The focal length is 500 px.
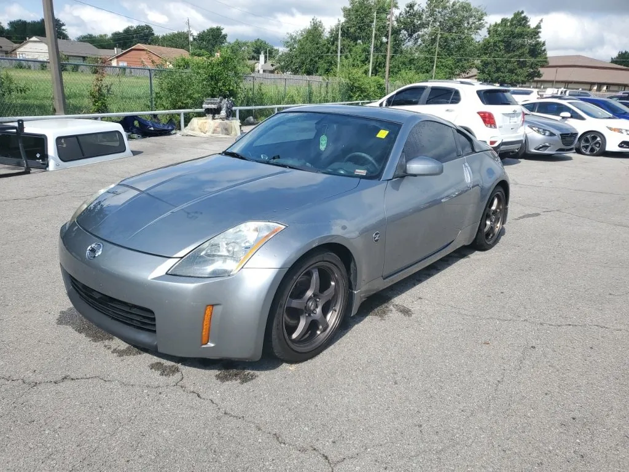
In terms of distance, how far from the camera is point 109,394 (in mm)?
2711

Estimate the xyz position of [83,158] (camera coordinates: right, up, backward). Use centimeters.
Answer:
(-405, 135, -880)

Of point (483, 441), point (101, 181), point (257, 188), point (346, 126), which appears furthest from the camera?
point (101, 181)

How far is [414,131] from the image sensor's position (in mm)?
4113

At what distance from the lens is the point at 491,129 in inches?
415

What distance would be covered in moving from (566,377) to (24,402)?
3.07 metres

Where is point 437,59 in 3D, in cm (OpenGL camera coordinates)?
(1800, 2572, -7356)

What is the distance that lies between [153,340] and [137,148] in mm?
9517

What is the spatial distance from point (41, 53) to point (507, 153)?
267ft

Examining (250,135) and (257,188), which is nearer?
(257,188)

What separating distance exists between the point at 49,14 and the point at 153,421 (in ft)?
39.8

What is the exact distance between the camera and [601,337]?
3.63 meters

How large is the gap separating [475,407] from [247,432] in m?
1.24

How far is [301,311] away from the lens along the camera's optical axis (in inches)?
120

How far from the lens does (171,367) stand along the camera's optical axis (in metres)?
2.99

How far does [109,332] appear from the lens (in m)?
2.88

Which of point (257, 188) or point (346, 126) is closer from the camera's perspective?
point (257, 188)

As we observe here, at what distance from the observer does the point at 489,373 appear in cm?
307

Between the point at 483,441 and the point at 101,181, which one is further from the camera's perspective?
the point at 101,181

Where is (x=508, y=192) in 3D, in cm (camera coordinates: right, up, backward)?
(214, 48, -557)

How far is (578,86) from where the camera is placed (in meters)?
79.6

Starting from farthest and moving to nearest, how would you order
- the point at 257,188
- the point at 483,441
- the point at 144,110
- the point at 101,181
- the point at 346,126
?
the point at 144,110 → the point at 101,181 → the point at 346,126 → the point at 257,188 → the point at 483,441

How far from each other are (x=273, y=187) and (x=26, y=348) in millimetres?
1831
